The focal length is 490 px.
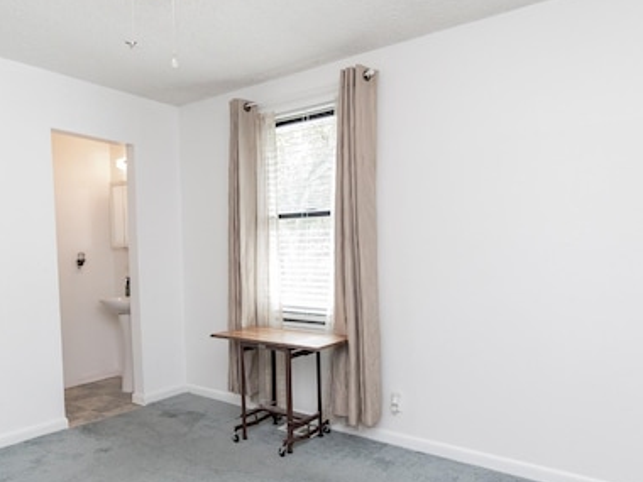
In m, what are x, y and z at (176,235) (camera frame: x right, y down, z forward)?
(-1.33, -0.04, 4.46)

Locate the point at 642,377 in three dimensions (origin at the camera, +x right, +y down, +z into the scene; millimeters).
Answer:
(1579, 687, 2479)

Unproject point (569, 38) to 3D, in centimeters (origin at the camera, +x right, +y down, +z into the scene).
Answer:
(128, -104, 275)

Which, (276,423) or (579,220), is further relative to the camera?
(276,423)

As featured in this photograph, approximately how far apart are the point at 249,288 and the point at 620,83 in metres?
2.62

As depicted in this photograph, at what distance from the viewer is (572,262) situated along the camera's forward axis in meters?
2.69

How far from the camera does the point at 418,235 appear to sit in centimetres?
318

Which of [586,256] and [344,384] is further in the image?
[344,384]

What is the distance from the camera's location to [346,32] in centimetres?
310

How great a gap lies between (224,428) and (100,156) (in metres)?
3.16

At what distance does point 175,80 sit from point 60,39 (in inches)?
35.8

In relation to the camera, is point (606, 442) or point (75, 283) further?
point (75, 283)

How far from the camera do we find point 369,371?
3.17 metres

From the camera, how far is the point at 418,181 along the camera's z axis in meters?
3.19

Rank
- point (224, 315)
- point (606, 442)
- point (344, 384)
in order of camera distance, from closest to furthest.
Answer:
point (606, 442), point (344, 384), point (224, 315)

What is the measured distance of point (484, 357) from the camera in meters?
2.92

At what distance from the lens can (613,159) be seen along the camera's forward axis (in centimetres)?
260

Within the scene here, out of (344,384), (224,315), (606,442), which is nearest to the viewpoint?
(606,442)

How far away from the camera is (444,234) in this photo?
122 inches

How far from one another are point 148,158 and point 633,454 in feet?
13.0

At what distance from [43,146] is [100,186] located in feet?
5.24

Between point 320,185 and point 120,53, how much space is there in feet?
5.17

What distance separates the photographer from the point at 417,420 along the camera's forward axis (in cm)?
315
